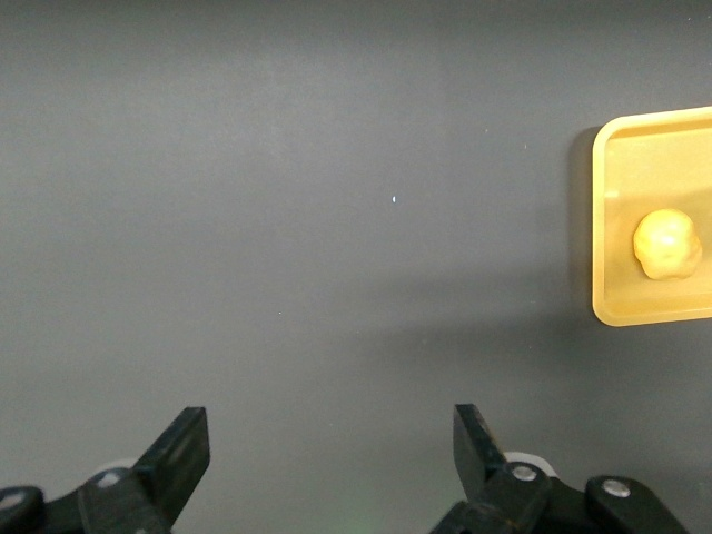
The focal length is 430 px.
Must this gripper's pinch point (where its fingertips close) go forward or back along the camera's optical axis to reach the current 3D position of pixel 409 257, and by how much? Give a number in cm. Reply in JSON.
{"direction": "forward", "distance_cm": 41.2}

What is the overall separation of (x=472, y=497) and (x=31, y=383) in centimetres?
72.7

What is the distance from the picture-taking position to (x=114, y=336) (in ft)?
1.995

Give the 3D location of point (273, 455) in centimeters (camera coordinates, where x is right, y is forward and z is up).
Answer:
(-13.0, 64.4, -27.6)

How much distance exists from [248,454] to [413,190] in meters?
0.455

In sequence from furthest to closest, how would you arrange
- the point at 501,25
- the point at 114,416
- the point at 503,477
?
the point at 114,416
the point at 501,25
the point at 503,477

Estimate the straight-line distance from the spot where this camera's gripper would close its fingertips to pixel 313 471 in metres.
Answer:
0.543

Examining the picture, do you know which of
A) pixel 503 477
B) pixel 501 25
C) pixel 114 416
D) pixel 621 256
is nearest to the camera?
pixel 503 477

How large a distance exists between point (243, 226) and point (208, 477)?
39.2cm

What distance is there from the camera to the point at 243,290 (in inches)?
23.24

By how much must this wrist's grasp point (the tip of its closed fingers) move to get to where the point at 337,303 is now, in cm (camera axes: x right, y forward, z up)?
(-2.0, 42.8, 1.9)

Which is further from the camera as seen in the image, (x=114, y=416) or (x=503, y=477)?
(x=114, y=416)

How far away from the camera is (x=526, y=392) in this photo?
61.4cm

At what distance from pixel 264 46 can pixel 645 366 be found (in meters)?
0.668

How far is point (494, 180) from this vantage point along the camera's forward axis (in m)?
0.553

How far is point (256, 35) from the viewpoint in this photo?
1.711 feet

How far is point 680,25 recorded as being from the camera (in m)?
0.510

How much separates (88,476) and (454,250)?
25.55 inches

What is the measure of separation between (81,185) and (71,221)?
53mm

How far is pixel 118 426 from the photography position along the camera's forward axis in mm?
639

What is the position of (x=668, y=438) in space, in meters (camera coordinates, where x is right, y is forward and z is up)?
(0.452, 0.626, -0.245)

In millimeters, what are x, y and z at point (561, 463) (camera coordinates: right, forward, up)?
(301, 637, -286)

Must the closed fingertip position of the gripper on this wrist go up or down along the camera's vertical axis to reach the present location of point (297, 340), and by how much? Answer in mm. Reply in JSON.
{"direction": "down", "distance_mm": 35}

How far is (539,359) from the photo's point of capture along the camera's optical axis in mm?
604

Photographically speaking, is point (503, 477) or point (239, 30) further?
point (239, 30)

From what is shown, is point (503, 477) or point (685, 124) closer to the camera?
point (503, 477)

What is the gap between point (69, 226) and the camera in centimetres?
57.5
